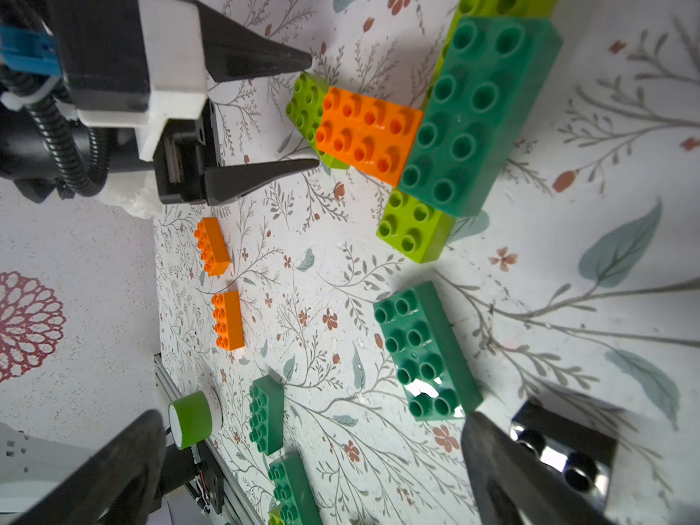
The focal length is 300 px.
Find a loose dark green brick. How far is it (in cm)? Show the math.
Pixel: (424, 349)
Edges: (397, 368), (459, 344)
Apparent size = √((459 − 397)² + (368 − 344)²) = 66 px
True size ≈ 3.5 cm
Distance = focal length × true size / apparent size = 300 × 3.5 / 66 = 15.9 cm
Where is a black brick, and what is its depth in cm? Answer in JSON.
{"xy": [560, 452], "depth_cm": 12.0}
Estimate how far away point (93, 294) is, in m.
0.676
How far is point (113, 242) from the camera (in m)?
0.686
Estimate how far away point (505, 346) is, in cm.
14.8
